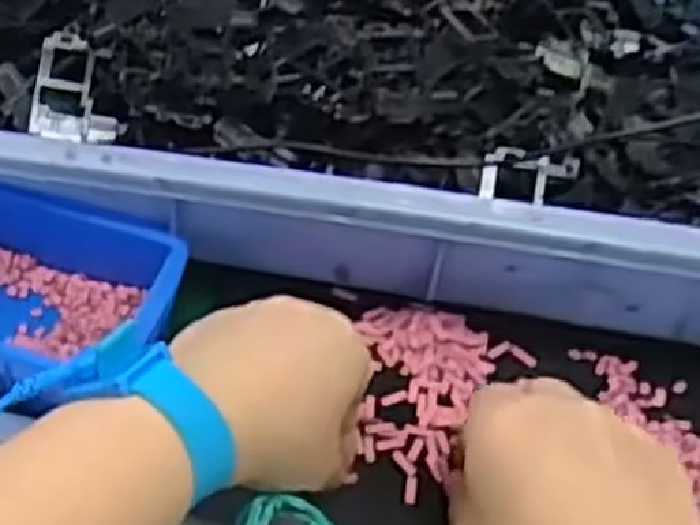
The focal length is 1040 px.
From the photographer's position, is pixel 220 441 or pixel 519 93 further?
pixel 519 93

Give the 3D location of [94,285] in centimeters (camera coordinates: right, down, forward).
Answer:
(-13.2, 1.2, 52.7)

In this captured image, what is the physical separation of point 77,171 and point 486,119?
207 mm

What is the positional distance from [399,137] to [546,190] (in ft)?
0.245

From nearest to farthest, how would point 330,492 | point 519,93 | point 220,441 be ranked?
1. point 220,441
2. point 330,492
3. point 519,93

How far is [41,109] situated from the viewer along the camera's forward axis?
0.529m

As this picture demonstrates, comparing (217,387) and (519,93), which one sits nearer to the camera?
(217,387)

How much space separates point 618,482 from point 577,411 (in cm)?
3.7

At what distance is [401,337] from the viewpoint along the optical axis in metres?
0.522

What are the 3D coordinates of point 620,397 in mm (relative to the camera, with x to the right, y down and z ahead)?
(118, 62, 517)

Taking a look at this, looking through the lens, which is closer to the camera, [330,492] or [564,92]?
[330,492]

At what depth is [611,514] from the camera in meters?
0.371

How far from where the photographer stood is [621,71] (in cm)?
63.4

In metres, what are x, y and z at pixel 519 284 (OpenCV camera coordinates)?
(0.076, 0.010, 0.526)

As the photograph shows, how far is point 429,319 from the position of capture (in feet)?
1.732

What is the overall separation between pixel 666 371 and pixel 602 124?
141 mm

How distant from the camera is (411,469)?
18.75 inches

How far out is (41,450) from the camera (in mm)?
309

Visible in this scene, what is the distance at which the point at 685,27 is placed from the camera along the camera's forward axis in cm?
67.2

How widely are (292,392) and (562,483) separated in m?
0.098

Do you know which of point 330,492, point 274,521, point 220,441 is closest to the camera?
point 220,441

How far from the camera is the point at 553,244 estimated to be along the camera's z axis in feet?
1.573

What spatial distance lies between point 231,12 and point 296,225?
5.33 inches
